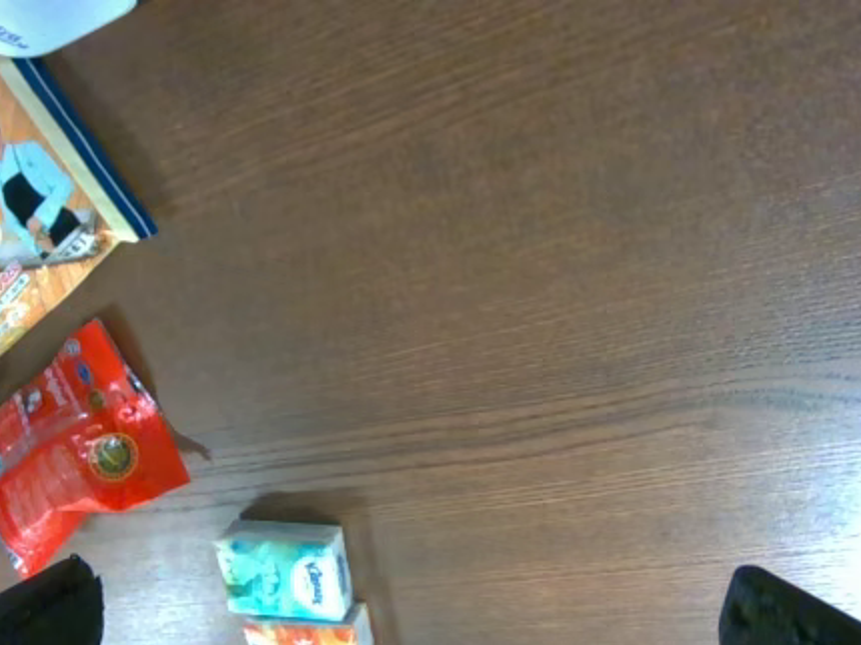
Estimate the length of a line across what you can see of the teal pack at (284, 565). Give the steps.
Real span ~ 5.4 cm
Edges: (281, 616), (287, 524)
Apparent span = sqrt((287 - 281)**2 + (616 - 524)**2) = 92 px
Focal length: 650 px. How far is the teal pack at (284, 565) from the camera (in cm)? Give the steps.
Distance from the camera = focal length * real span / apparent span = 650 * 5.4 / 92 = 38.2 cm
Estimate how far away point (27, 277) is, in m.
0.355
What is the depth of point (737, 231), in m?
0.283
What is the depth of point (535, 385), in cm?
32.8
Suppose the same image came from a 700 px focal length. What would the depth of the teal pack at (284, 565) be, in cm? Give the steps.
Distance from the camera = focal length * real span / apparent span = 700 * 5.4 / 92 = 41.1 cm
